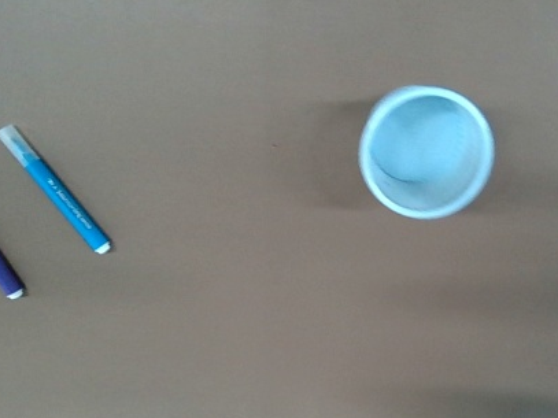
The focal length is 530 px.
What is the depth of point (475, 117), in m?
0.362
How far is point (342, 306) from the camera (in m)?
0.522
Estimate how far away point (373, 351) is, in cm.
54.2
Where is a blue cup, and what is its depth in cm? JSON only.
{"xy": [428, 151], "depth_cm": 45.6}
